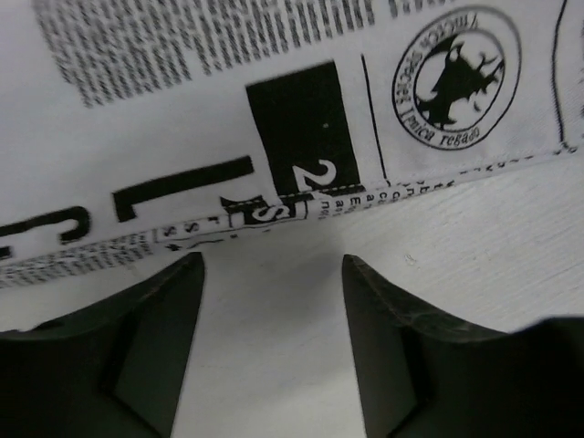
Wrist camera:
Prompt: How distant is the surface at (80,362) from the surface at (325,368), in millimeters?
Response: The distance from the surface at (325,368) to the surface at (80,362) is 132 mm.

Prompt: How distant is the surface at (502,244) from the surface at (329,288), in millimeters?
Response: The distance from the surface at (329,288) to the surface at (502,244) is 77 mm.

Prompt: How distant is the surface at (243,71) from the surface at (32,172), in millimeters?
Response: The distance from the surface at (32,172) to the surface at (243,71) is 87 mm.

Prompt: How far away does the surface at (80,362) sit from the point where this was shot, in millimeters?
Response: In this image, the depth of the surface at (80,362) is roughly 62 mm.

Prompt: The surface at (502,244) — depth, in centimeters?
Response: From the viewpoint of this photo, the surface at (502,244) is 15 cm away.

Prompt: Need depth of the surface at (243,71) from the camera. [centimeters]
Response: The depth of the surface at (243,71) is 12 cm.

